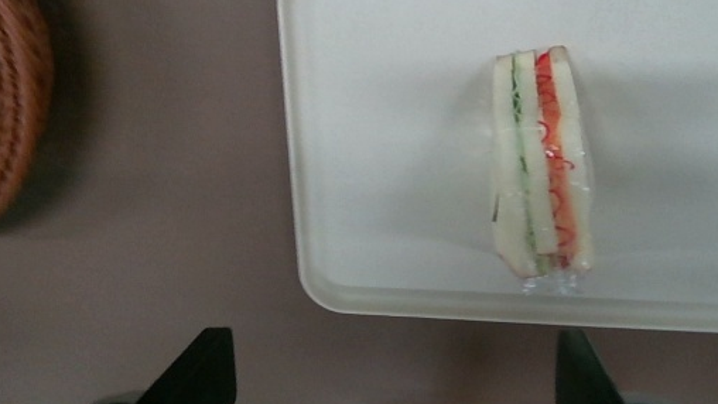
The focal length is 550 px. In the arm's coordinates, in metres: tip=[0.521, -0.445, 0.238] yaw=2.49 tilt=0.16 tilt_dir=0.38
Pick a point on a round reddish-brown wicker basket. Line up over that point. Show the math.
Round reddish-brown wicker basket: at (17, 43)
Where the gripper would land: (448, 134)
Gap right in the picture ≈ -0.253 m
Gap up in the picture ≈ 0.071 m
Picture right, in the arm's axes = (cos(yaw), sin(yaw)) = (cos(2.49), sin(2.49)) = (-0.795, 0.606)
Picture up, in the arm's axes = (-sin(yaw), cos(yaw)) = (-0.606, -0.795)
Move = gap right × picture right + gap up × picture up = -0.253 × (-0.795, 0.606) + 0.071 × (-0.606, -0.795) = (0.158, -0.210) m
Target = tip + move = (0.521, -0.445) + (0.158, -0.210) = (0.679, -0.655) m
Length of the move = √(0.158² + (-0.210)²) = 0.263 m
Lined up before the move (within 0.02 m)? 0.263 ≥ 0.02, so no
